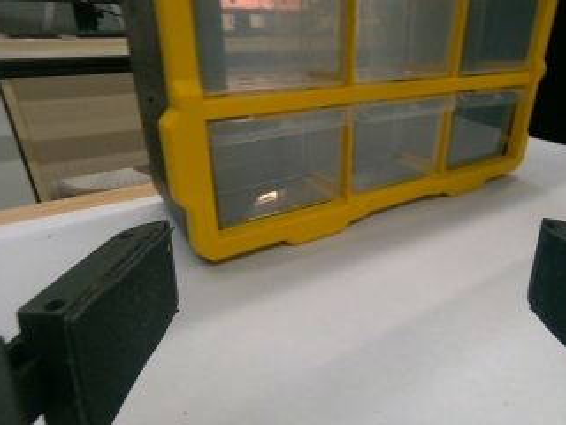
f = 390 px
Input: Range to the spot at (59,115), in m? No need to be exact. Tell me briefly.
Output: Looking through the camera, the spot at (59,115) is about 1.25 metres away.
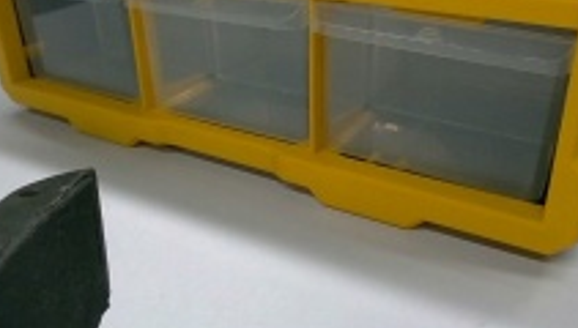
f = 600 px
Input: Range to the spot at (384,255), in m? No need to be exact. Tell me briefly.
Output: Looking through the camera, the spot at (384,255) is about 0.28 metres away.
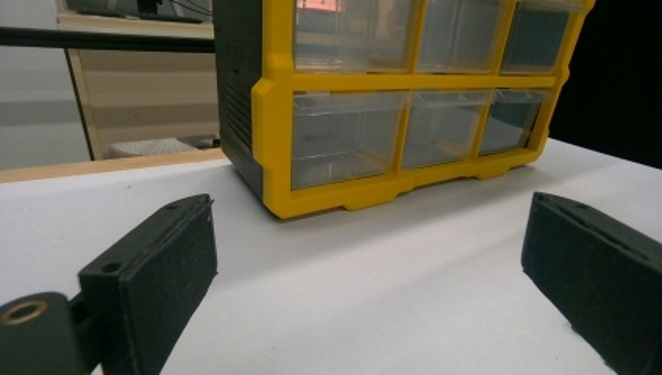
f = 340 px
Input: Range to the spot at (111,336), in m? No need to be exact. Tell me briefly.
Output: Looking through the camera, the spot at (111,336) is about 0.06 metres away.
